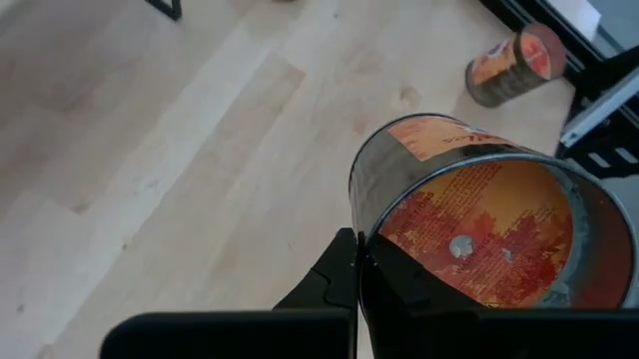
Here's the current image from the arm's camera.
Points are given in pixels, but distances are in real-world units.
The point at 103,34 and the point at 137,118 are 90 mm apart.
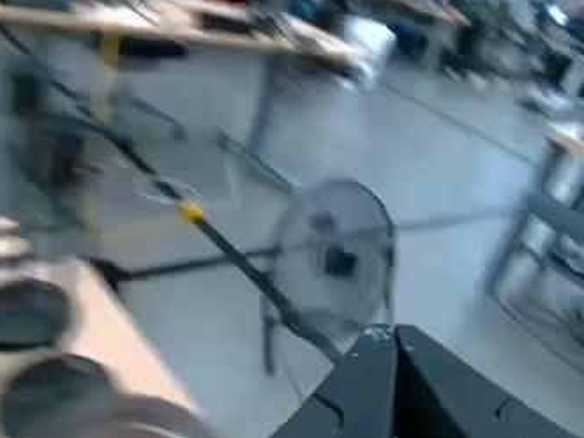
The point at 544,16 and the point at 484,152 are 1639 mm apart.
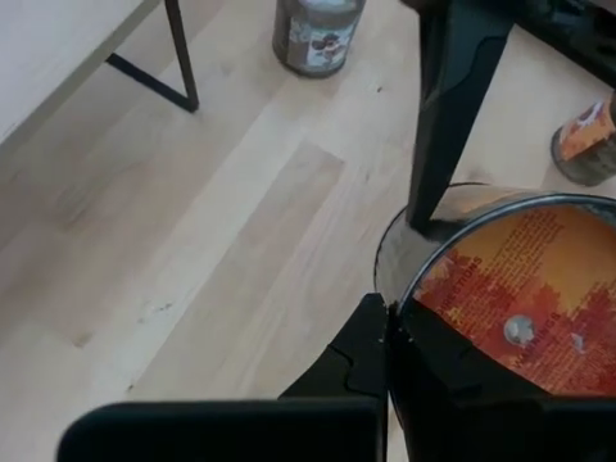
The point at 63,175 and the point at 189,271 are 129 mm apart.
